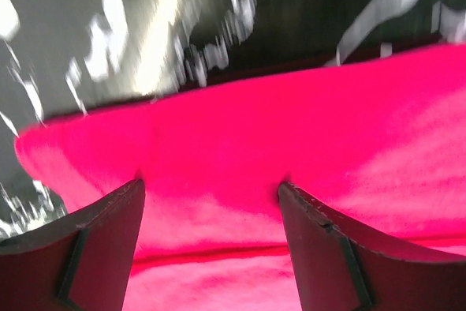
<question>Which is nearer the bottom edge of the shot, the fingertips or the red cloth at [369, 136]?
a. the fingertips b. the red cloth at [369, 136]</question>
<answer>a. the fingertips</answer>
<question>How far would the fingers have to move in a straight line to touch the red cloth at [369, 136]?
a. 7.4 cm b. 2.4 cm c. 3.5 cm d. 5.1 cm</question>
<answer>a. 7.4 cm</answer>
